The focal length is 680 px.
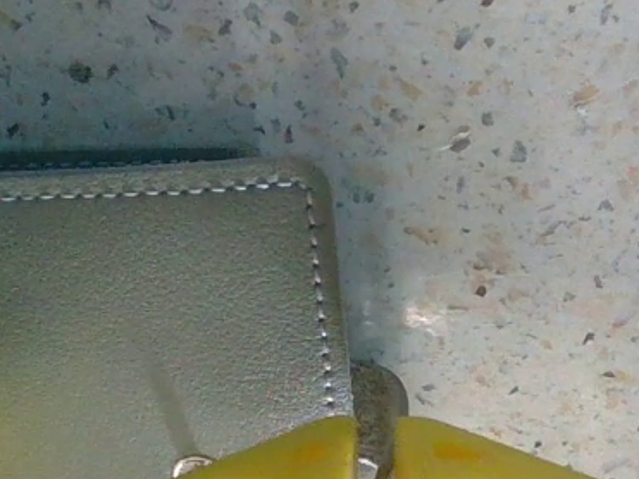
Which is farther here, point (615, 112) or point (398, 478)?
point (615, 112)

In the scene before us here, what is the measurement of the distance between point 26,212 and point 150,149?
23 millimetres

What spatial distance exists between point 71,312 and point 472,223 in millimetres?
66

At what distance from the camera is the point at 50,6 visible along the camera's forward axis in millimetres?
107

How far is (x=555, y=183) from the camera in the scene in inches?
4.33

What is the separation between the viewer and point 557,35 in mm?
101

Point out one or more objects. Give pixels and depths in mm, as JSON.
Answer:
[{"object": "card holder", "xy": [88, 312], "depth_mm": 104}]

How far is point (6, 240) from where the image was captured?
0.332 feet

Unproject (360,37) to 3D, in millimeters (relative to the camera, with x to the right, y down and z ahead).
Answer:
(6, -32, 104)

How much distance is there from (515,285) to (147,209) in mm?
64

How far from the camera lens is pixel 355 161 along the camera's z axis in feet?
0.368

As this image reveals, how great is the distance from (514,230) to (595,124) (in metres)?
0.022

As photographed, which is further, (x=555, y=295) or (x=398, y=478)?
(x=555, y=295)

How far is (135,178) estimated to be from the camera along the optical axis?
96 millimetres

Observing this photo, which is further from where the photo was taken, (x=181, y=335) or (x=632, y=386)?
(x=632, y=386)

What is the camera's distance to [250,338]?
0.336 feet

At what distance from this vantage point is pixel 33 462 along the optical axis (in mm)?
117

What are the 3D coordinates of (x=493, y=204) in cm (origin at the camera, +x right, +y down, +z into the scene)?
(2.9, -0.6, 11.3)
